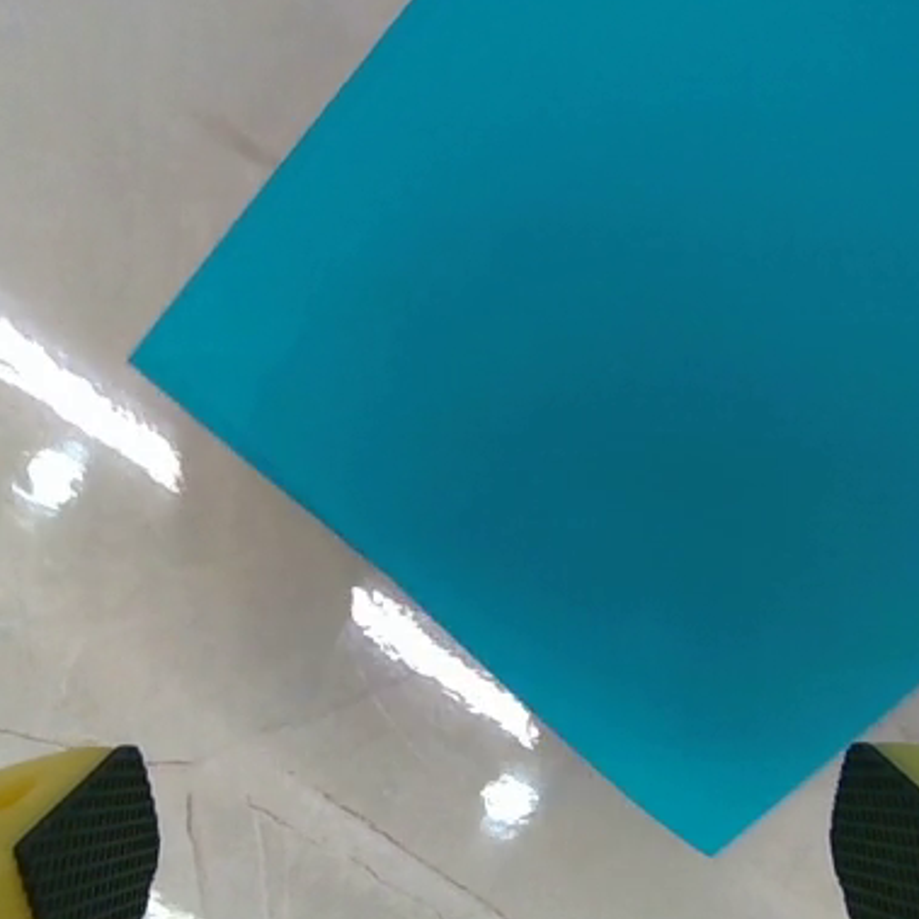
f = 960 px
Euclidean distance to the sheet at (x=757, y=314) from fingertips: 5.7 centimeters
